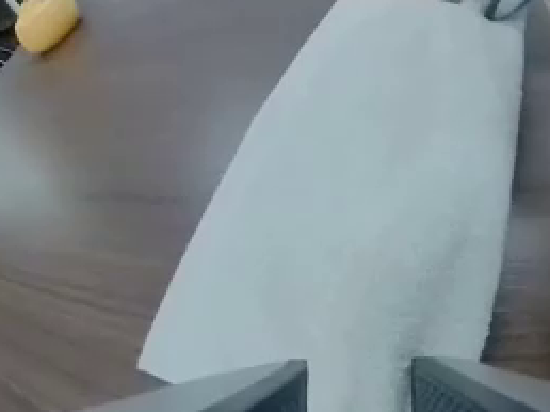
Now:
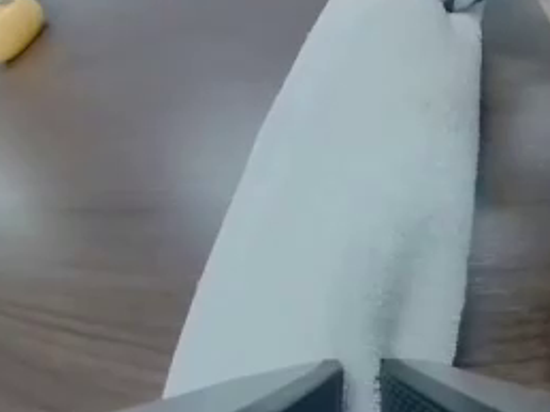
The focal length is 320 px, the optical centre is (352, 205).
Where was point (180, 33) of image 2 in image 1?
[209, 33]
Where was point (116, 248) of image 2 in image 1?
[141, 232]
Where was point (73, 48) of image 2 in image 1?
[106, 41]
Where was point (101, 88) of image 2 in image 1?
[133, 82]
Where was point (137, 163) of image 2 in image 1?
[165, 154]
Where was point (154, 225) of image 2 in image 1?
[178, 212]
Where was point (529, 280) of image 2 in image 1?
[527, 284]
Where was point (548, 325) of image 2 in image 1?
[542, 328]
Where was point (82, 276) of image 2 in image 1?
[107, 256]
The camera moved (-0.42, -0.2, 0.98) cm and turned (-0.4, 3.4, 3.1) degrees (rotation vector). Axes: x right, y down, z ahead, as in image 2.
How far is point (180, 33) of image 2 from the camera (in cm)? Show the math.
Match in image 1: (209, 33)
Lens distortion: too large to triangulate
Depth ≈ 23.6 cm
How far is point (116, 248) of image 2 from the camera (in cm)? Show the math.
Match in image 1: (141, 232)
Lens distortion: too large to triangulate
Depth ≈ 15.3 cm
